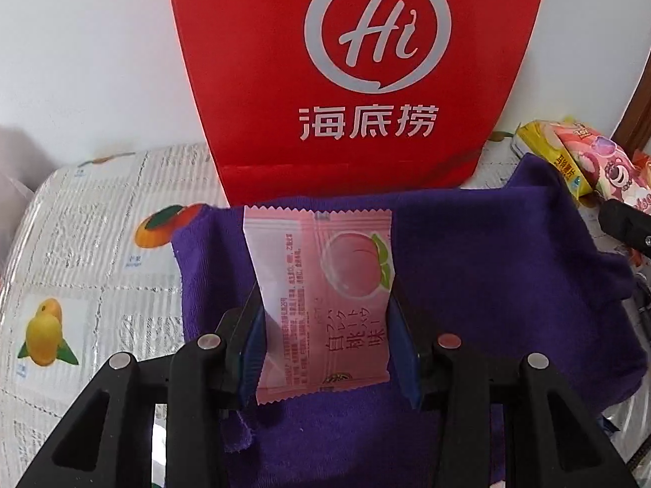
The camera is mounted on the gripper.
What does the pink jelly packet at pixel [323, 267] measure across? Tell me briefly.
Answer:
Somewhere near 4.2 cm.
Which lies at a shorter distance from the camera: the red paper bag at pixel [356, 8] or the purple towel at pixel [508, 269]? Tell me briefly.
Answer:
Closer: the red paper bag
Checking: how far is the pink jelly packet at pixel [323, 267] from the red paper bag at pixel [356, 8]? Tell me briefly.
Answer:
approx 13.0 cm
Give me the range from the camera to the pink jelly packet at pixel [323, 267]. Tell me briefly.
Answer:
Maybe 9.9 cm.
